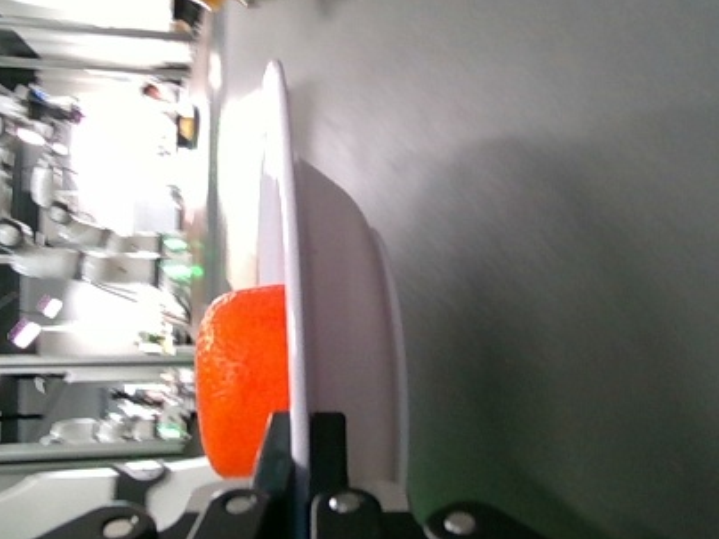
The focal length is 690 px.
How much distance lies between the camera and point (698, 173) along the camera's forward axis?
0.138m

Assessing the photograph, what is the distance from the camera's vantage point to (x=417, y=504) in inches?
11.24

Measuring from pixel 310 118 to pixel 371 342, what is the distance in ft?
1.156

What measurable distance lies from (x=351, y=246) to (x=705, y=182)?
3.37 inches

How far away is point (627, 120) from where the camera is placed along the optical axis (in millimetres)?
159

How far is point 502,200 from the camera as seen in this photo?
21.7cm

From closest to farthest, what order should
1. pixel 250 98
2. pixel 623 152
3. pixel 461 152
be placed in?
pixel 623 152
pixel 461 152
pixel 250 98

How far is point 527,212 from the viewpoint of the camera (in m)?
0.203

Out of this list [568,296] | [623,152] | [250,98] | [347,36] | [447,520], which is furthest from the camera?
[250,98]

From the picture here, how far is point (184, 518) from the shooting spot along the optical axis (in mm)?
126

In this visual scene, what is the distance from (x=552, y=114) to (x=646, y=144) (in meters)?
0.041

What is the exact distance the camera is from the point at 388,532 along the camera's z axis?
11.7cm

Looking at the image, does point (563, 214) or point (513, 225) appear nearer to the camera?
point (563, 214)

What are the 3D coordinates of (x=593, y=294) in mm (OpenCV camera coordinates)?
(57, 6, 172)

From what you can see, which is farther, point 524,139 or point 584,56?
point 524,139

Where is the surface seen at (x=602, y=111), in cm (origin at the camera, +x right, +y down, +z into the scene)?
(6.0, -3.9, 16.8)

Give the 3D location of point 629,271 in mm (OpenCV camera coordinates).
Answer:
(62, 0, 159)

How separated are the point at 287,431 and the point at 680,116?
0.350 ft

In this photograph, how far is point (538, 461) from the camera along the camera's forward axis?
19.7 cm

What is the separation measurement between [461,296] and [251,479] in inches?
5.04

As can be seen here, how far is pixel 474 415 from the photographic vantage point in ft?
0.771

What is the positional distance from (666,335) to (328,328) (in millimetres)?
75

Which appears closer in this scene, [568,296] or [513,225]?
[568,296]
